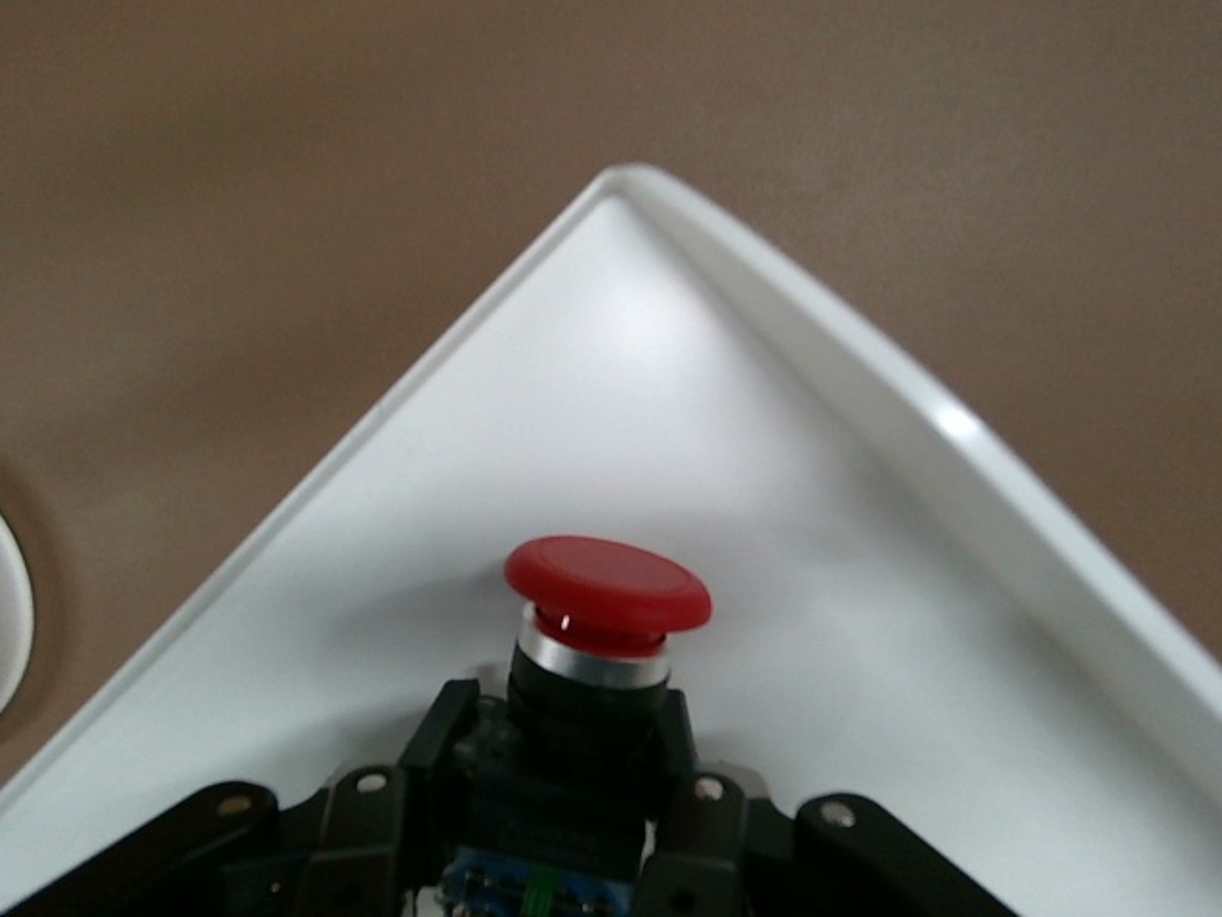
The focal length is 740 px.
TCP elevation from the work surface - 16 cm
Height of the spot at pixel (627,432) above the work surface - 15 cm
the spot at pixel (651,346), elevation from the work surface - 15 cm
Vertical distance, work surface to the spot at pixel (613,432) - 15 cm
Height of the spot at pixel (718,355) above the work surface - 15 cm
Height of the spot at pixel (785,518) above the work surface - 15 cm
